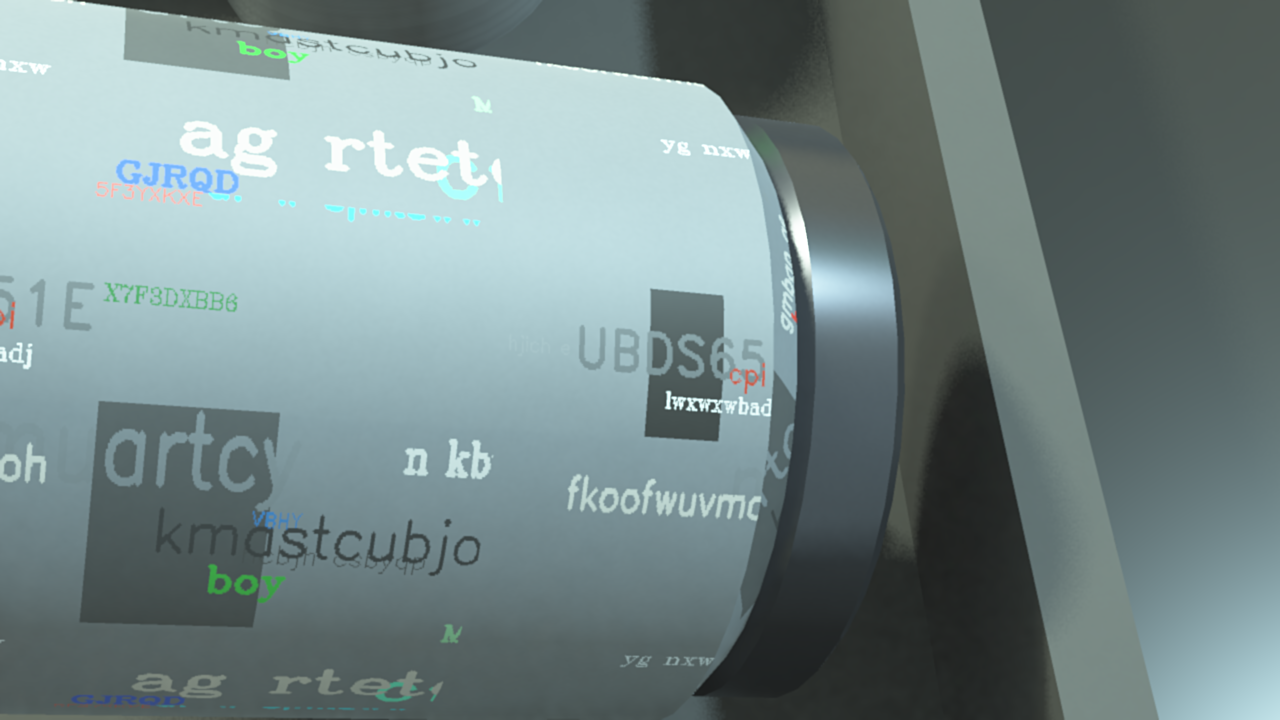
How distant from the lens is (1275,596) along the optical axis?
1.027 ft

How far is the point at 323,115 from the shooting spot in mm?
202

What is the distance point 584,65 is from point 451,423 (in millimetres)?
201

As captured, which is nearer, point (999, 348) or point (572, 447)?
point (572, 447)

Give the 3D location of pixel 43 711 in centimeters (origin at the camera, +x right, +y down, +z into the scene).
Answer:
(-7.2, 4.2, 21.1)

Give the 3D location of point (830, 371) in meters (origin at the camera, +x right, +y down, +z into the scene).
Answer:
(0.023, 0.001, 0.214)

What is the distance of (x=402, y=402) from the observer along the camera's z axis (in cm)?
19.4

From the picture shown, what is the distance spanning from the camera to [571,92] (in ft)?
0.725

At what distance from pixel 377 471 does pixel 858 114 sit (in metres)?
0.181

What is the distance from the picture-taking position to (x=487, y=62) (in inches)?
8.87

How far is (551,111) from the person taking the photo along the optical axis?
0.707 ft

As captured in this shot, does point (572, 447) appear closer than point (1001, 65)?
Yes

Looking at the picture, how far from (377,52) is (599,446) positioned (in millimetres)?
58

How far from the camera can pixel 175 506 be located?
0.619 ft

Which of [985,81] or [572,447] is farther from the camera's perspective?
[985,81]

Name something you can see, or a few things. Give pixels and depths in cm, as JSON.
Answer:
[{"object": "jar", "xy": [422, 381], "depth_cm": 19.4}]

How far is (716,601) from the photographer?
8.35 inches

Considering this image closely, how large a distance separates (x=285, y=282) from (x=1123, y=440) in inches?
7.60
